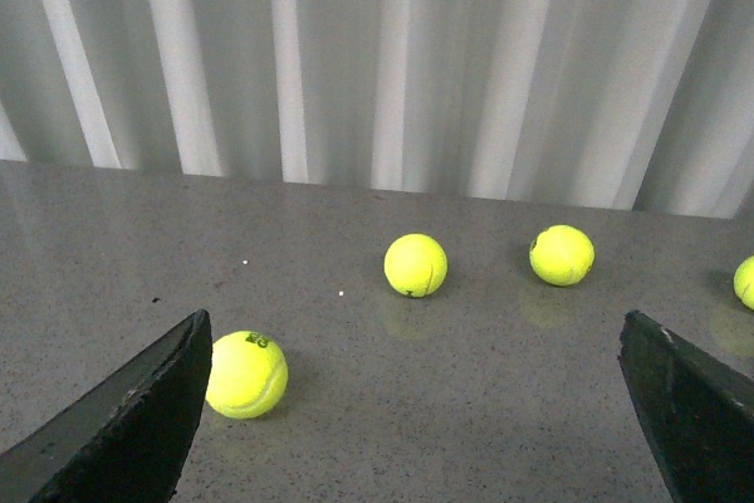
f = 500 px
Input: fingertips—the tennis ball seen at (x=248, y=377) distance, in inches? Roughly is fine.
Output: 12 in
